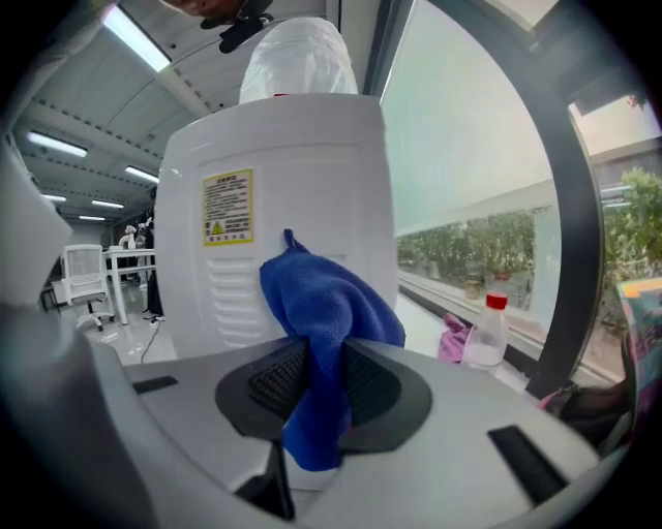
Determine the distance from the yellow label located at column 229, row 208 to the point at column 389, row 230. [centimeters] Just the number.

14.6

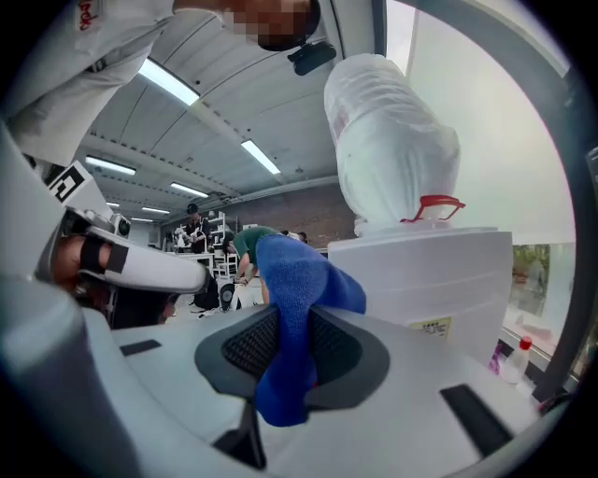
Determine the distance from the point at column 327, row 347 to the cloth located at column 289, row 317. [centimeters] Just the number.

3.4

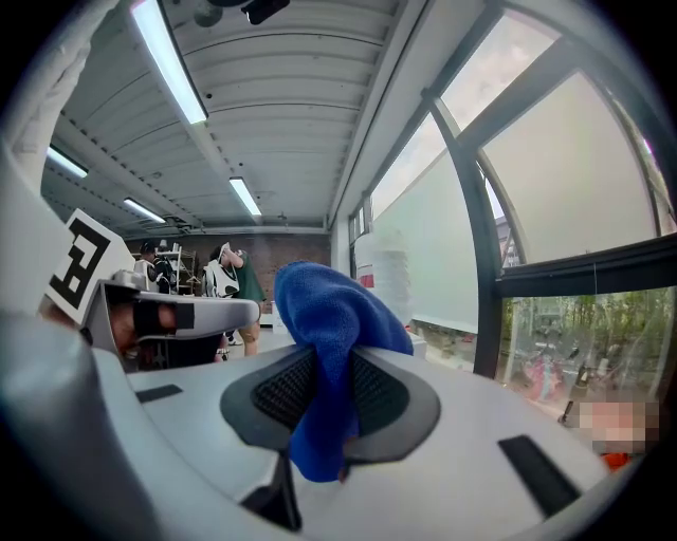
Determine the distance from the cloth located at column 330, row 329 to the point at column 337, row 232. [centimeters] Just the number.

334.3

